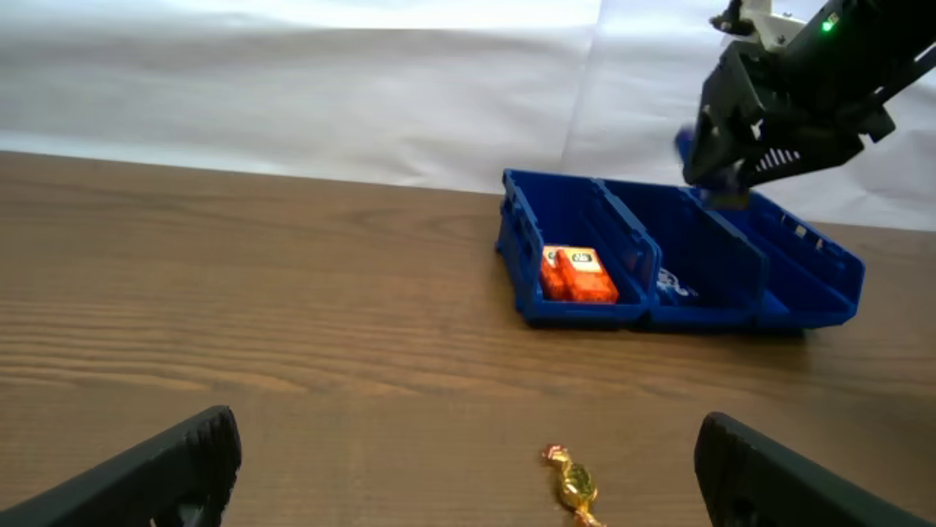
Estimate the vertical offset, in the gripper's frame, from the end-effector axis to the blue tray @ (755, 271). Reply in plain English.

It's 0.106 m down in the gripper's frame.

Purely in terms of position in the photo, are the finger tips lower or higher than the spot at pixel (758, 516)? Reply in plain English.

The finger tips are higher in the photo.

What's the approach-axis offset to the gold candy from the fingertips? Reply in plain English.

Roughly 0.117 m.

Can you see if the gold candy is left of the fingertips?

no

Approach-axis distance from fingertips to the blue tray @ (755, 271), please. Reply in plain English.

Looks like 0.293 m.

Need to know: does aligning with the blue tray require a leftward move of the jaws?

no

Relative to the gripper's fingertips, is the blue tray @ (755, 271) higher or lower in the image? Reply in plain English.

In the image, the blue tray @ (755, 271) appears higher than the gripper's fingertips.

